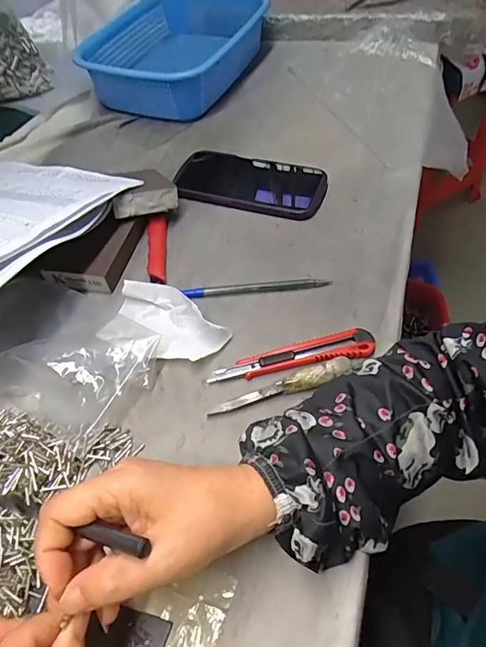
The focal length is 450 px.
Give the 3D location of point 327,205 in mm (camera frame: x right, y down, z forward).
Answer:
(91, -128, 486)

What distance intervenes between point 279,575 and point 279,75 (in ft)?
2.097

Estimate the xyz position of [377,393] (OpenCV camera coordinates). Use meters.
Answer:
(0.085, 0.044, 0.285)

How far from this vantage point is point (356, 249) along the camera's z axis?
0.451 metres

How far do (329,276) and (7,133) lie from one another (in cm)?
48.0

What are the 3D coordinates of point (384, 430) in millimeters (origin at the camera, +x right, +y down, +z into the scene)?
(86, 65, 274)

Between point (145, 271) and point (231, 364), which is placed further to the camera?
point (145, 271)

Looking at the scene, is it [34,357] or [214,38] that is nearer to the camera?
[34,357]

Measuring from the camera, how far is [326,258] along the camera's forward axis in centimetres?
44.9

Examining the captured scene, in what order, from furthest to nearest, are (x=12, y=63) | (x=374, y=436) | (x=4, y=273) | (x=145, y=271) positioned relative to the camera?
(x=12, y=63) → (x=145, y=271) → (x=4, y=273) → (x=374, y=436)

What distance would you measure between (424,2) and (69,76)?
1.812ft

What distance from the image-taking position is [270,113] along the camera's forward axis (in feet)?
2.031

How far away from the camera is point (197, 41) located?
0.720 meters

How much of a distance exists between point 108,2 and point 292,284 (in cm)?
58.4

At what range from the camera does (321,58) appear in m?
0.663

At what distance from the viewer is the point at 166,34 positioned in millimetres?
724

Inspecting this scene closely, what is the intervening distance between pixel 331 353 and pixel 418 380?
0.090 meters

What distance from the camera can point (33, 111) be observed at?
0.645m

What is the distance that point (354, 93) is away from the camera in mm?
603

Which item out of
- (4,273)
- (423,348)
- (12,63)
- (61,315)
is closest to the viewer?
(423,348)

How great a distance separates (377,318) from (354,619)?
0.755 ft

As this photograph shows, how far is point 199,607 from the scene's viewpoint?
0.905 ft

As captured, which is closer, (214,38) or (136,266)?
(136,266)
